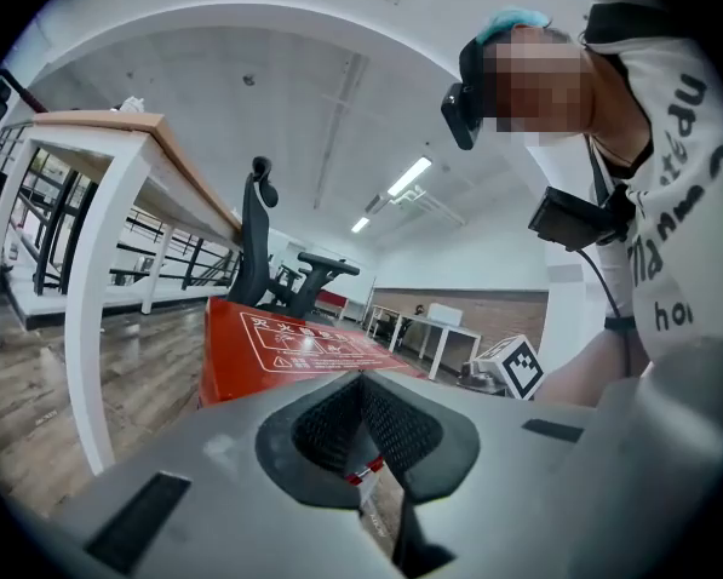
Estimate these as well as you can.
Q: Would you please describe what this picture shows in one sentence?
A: A wide-angle view over a gripper's dark textured fingers shows a room with tables, an office chair, a box with printed markings, and a person wearing head-mounted gear leaning in from the right.
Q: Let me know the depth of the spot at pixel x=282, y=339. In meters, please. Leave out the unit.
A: 0.22
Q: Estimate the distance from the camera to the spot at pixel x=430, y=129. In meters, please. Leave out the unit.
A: 2.11
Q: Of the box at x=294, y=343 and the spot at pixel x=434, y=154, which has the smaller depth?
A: box at x=294, y=343
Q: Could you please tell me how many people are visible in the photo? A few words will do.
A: Just one person.
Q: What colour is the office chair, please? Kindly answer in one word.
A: Black
